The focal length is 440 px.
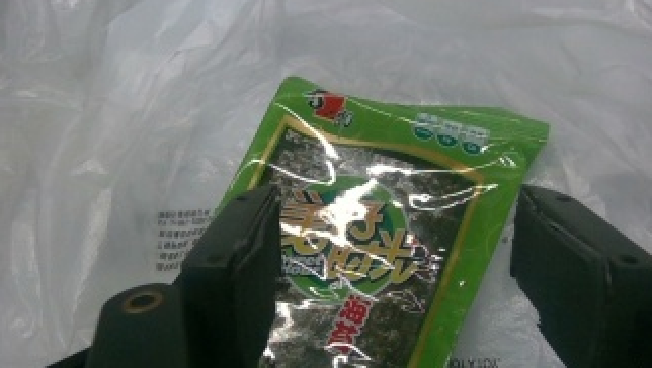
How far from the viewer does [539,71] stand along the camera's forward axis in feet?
0.592

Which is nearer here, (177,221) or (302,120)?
(302,120)

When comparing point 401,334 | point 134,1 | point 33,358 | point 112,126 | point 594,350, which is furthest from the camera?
point 134,1

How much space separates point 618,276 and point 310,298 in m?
0.108

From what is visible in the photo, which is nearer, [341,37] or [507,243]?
[507,243]

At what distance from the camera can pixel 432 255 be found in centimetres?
15.3

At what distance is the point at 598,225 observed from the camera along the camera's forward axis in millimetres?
76

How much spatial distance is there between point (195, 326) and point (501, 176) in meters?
0.123

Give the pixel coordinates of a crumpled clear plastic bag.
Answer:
[84, 102]

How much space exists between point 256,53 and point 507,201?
0.146 meters

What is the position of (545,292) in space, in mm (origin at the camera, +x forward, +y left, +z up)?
(83, -43, -21)

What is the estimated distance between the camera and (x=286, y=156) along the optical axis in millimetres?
177

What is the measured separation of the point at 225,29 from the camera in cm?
23.3

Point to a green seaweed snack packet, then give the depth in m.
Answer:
(405, 152), 0.167 m

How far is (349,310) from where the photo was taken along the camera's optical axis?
0.495ft

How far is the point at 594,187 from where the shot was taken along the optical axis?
15.7cm

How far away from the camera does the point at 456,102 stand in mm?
194

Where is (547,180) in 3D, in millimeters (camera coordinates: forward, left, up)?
(166, -87, 1)

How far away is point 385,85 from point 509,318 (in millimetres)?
118
